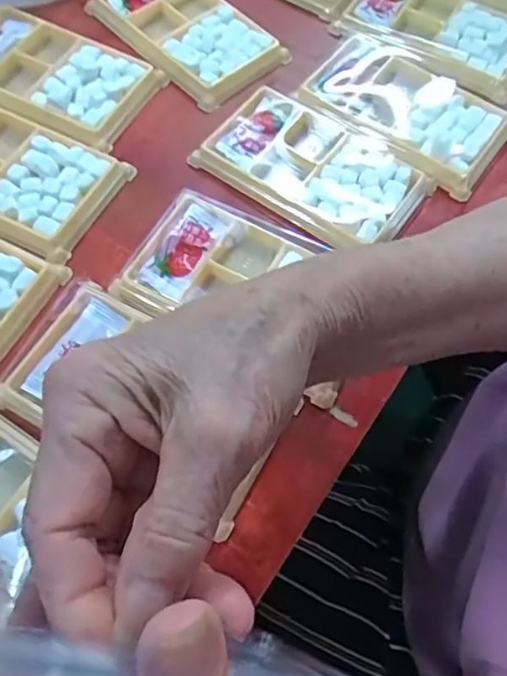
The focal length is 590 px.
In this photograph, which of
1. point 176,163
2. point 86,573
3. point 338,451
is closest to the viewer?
point 86,573

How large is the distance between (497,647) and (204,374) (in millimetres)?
211

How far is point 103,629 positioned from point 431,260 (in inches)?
6.38

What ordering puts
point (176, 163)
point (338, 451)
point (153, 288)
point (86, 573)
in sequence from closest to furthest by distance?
point (86, 573) → point (338, 451) → point (153, 288) → point (176, 163)

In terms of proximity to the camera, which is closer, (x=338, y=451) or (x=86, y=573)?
(x=86, y=573)

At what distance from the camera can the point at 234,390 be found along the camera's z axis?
0.17 meters

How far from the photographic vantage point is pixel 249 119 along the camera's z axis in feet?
1.25

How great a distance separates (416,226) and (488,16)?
0.19 metres

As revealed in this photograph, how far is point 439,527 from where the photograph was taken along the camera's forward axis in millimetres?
380

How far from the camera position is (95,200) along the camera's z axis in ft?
1.17

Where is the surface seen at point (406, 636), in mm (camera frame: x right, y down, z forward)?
(107, 207, 422)

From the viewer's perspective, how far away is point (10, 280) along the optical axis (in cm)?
32.9

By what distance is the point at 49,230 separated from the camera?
0.34m

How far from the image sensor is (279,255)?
0.34 m

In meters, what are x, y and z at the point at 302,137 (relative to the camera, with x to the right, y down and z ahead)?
(0.032, -0.130, 0.378)

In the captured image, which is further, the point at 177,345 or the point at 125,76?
the point at 125,76

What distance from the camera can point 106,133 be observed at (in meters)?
0.38

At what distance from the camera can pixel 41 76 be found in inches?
15.81

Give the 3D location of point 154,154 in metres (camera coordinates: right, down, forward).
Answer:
(-0.064, -0.119, 0.382)

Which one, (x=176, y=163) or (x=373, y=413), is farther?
(x=176, y=163)

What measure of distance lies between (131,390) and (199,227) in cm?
19.3

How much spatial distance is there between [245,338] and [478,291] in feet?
0.37

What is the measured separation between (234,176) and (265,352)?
21.7cm
